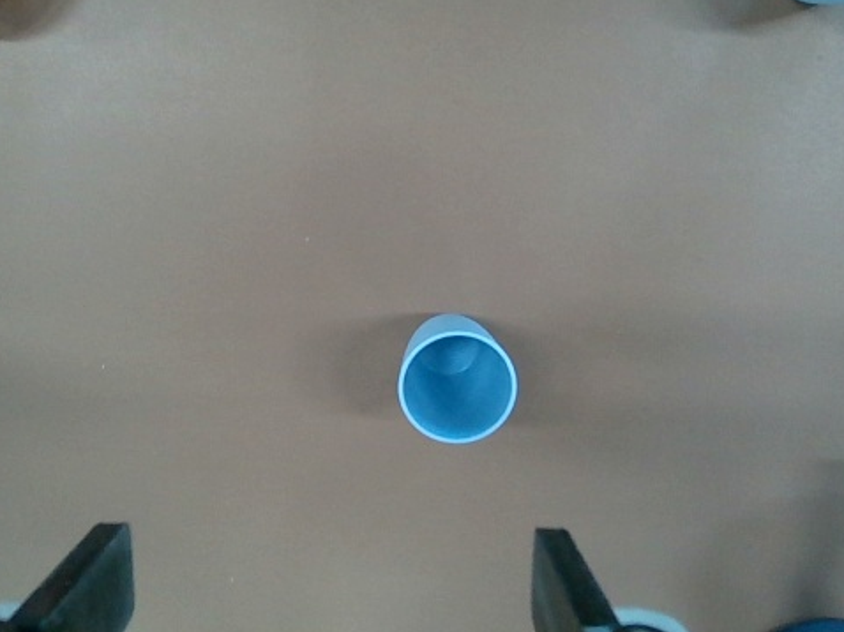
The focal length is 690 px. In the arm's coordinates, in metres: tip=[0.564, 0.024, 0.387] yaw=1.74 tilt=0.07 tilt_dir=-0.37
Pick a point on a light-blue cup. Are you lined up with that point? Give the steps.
Light-blue cup: pixel (456, 376)
Going straight down, the gripper lands at: (382, 286)
Gap right in the picture ≈ 0.059 m
Gap up in the picture ≈ -0.073 m
Picture right, in the arm's axes = (cos(yaw), sin(yaw)) = (cos(1.74), sin(1.74)) = (-0.168, 0.986)
Picture up, in the arm's axes = (-sin(yaw), cos(yaw)) = (-0.986, -0.168)
Move = gap right * picture right + gap up * picture up = 0.059 * (-0.168, 0.986) + (-0.073) * (-0.986, -0.168) = (0.062, 0.070) m
New position = tip + move = (0.564, 0.024) + (0.062, 0.070) = (0.626, 0.094) m
Distance to move = sqrt(0.062^2 + 0.070^2) = 0.094 m
Lined up (within 0.02 m)? 0.094 >= 0.02, so no
